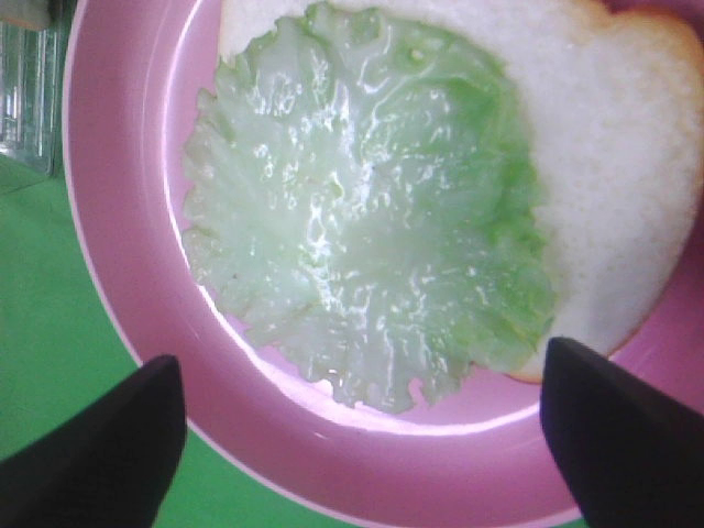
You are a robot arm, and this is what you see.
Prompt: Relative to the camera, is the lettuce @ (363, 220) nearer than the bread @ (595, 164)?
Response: No.

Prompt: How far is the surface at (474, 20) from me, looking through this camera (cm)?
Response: 12.9 cm.

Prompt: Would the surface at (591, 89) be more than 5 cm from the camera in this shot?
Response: Yes.

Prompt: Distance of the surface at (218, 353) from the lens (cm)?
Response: 20.9 cm.

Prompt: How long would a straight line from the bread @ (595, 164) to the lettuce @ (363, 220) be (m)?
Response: 0.060 m.

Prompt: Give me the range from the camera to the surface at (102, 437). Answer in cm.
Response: 8.6 cm.

